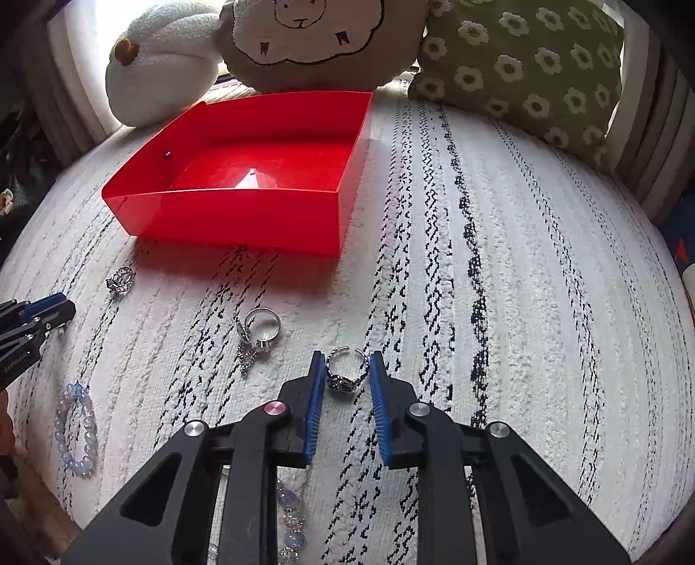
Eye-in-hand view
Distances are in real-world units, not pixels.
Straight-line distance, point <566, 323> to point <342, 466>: 0.17 m.
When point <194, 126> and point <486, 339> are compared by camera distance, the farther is point <194, 126>.
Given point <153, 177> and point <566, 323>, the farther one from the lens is point <153, 177>.
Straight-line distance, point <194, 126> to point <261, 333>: 0.26 m.
